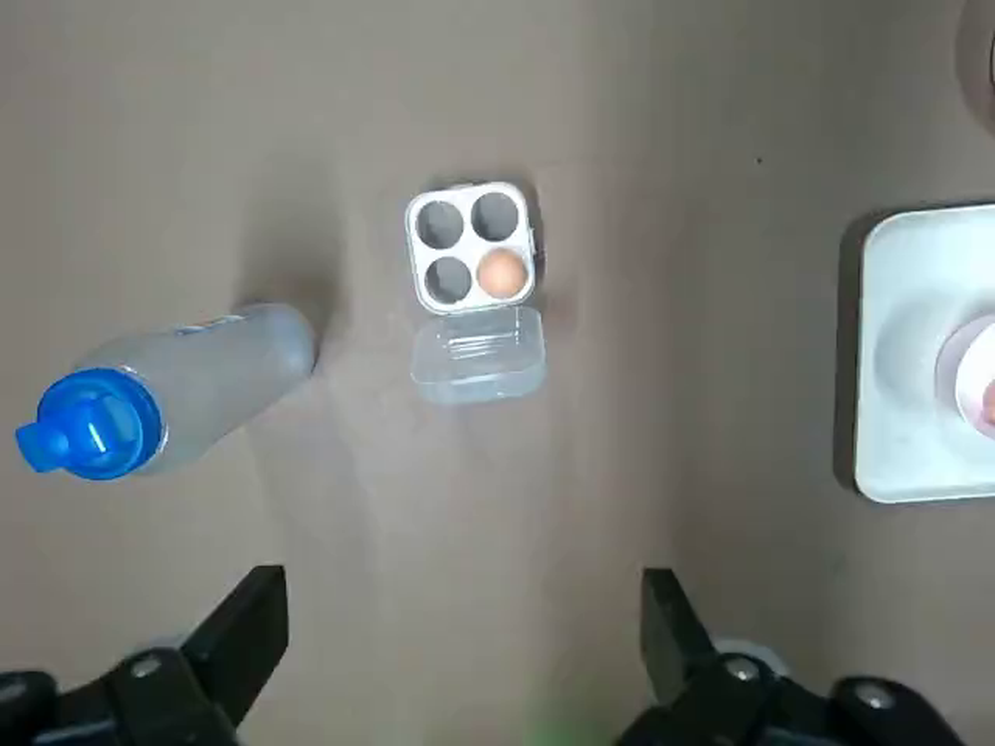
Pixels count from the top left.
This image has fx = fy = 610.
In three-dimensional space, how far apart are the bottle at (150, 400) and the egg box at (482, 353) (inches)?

Close to 10.5 inches.

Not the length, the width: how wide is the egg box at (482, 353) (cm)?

It measures about 10.0 centimetres.

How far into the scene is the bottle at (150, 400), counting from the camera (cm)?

It's about 33.9 centimetres away.

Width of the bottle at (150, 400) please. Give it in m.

I'd estimate 0.083 metres.

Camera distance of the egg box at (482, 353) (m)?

0.529 metres from the camera.

